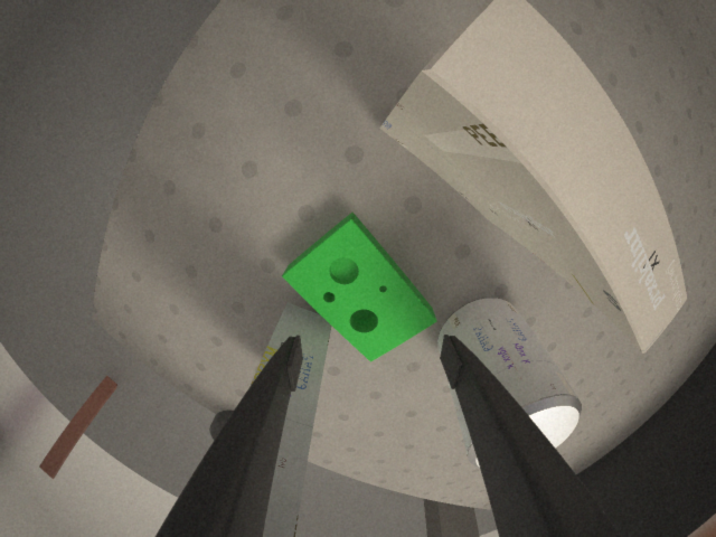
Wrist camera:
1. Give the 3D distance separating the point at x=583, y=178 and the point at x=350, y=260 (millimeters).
156
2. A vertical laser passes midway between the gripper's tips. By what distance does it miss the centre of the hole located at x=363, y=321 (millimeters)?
36
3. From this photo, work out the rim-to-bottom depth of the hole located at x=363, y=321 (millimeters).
18
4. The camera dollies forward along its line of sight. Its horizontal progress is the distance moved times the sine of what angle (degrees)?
24
